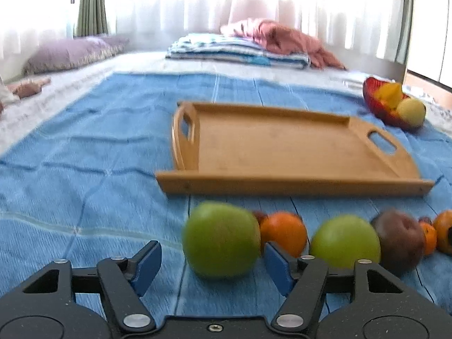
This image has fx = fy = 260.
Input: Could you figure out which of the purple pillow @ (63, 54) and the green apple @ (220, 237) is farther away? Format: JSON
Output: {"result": "purple pillow"}
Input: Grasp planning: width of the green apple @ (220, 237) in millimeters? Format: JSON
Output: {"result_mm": 53}
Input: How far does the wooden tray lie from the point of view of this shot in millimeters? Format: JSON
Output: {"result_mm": 349}
